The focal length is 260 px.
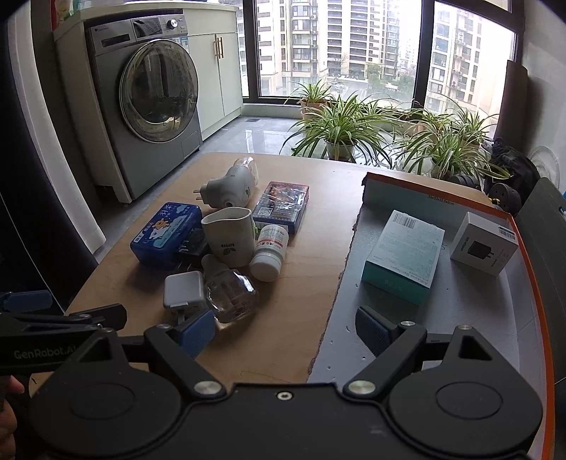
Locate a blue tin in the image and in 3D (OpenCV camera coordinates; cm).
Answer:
(165, 235), at (-13.8, -1.5, 28.2)

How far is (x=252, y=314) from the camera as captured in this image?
9.68 inches

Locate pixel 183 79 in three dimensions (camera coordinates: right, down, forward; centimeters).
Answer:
(-48.8, -80.8, 101.0)

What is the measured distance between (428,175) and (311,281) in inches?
43.49

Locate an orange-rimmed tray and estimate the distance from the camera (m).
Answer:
[502,318], 0.214 m

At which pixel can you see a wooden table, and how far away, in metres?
(301,318), 0.241 metres

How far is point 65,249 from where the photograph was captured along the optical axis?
1.763 feet

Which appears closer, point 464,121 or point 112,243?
point 112,243

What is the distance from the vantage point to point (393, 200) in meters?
0.343

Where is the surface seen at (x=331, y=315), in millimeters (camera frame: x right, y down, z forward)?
(44, 63, 241)

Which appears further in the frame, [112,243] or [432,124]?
[432,124]

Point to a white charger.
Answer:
(184,288)

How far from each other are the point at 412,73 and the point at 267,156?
1600 mm

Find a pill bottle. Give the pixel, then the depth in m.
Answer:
(269, 253), 0.263 m

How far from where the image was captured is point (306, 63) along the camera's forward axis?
4.998 feet

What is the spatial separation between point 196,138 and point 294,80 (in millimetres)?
885

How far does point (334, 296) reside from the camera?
0.258 m

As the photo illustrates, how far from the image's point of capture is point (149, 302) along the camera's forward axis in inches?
10.08

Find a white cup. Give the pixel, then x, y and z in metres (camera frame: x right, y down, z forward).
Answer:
[230, 241], at (-0.054, -0.007, 0.258)

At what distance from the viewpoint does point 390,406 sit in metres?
0.047

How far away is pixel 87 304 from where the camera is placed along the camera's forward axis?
9.87 inches

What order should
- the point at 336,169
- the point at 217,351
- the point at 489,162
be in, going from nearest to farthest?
the point at 217,351, the point at 336,169, the point at 489,162

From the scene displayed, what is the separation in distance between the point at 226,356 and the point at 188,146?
4.323 feet
